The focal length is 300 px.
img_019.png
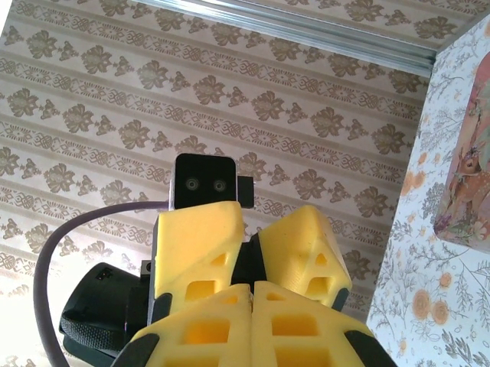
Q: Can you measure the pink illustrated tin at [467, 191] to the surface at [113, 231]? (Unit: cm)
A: 64.5
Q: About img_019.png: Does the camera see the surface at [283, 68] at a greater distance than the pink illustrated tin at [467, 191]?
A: yep
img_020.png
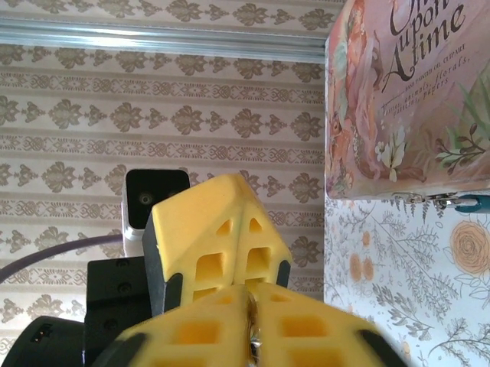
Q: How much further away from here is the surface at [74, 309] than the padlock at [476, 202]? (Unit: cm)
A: 45.2
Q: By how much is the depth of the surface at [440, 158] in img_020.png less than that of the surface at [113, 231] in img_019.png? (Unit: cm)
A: 52.4
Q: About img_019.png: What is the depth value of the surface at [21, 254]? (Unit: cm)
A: 66.4
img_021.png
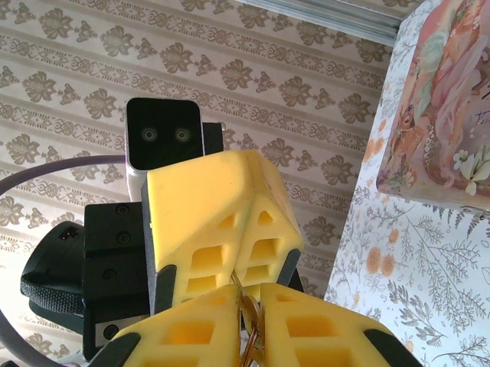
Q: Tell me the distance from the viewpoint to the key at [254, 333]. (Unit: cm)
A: 8.0
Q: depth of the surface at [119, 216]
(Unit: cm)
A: 14.2
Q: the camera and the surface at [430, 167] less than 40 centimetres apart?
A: yep
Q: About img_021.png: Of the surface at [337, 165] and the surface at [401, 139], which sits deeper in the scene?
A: surface at [337, 165]
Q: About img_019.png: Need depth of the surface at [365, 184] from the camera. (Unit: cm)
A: 64.4
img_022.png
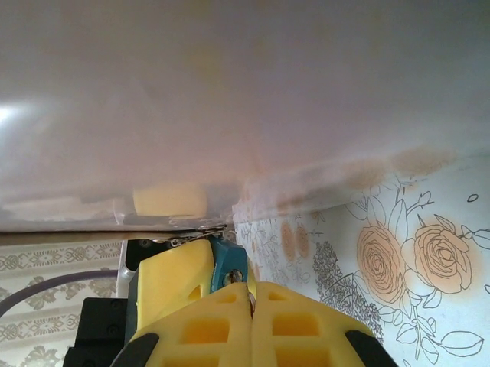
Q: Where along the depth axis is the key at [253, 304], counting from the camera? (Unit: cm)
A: 7.7
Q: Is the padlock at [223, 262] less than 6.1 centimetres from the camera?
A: nope
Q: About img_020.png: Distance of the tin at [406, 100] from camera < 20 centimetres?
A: yep
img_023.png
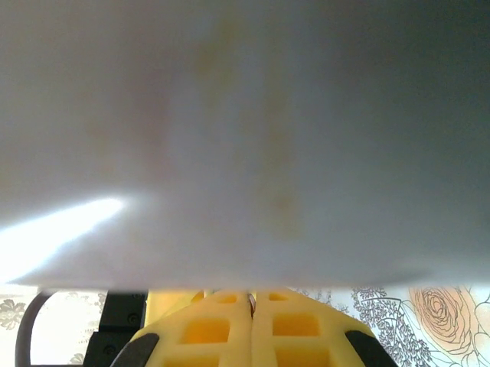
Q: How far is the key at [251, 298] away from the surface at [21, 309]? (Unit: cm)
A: 78.1
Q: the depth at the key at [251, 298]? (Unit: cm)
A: 7.9
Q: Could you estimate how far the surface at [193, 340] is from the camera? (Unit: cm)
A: 6.5
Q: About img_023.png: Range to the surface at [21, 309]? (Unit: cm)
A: 63.9
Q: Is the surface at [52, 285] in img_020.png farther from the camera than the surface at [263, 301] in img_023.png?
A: yep
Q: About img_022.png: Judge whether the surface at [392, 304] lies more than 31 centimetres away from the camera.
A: nope
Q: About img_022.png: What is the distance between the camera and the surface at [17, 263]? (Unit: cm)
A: 64.1
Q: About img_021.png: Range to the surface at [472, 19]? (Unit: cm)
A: 21.5
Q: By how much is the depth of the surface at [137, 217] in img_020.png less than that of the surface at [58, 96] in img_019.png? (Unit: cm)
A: 50.4
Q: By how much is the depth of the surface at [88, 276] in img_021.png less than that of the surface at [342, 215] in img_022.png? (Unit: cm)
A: 5.7
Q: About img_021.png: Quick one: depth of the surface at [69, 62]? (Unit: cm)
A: 65.0
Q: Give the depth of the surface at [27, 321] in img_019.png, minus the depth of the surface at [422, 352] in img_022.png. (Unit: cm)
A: 52.9
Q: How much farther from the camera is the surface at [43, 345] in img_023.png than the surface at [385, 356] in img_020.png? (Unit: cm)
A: 55.9
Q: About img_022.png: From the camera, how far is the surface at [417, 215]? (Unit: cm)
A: 12.3
